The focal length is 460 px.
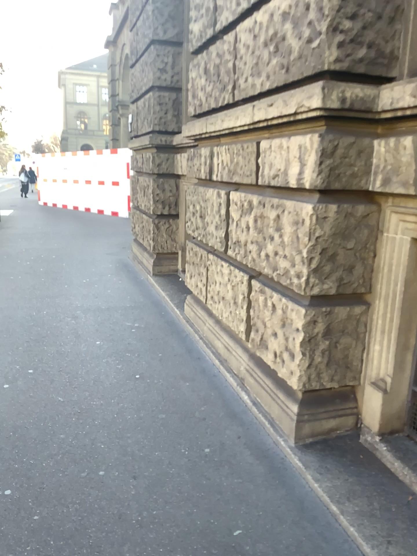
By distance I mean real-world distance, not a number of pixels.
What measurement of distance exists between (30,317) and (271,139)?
310 centimetres

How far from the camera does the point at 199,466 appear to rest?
228 centimetres

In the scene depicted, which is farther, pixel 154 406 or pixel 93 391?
pixel 93 391

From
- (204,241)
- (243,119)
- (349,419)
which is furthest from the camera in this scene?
(204,241)

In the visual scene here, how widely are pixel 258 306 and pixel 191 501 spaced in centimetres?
115

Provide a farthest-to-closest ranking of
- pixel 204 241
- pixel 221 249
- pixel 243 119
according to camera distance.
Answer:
1. pixel 204 241
2. pixel 221 249
3. pixel 243 119

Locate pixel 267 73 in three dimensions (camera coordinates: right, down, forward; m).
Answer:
(0.32, -1.08, 2.50)

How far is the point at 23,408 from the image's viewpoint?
2.83 m

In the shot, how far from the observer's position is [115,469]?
2.26 metres

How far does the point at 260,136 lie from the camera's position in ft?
8.84

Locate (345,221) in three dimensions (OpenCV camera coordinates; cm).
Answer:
(66, -24, 220)

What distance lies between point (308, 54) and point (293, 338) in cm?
138

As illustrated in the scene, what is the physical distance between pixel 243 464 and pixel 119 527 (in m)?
0.68

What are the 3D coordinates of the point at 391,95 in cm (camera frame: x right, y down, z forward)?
(79, -76, 199)

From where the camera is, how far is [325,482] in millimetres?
2113

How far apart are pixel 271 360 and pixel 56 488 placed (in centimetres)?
128

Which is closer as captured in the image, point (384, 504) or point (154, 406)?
point (384, 504)

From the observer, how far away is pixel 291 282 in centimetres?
237

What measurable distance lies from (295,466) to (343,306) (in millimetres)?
824

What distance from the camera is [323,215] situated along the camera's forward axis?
216 cm

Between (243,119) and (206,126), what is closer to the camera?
(243,119)

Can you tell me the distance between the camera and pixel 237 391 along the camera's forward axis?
9.92ft

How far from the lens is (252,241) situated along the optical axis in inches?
112
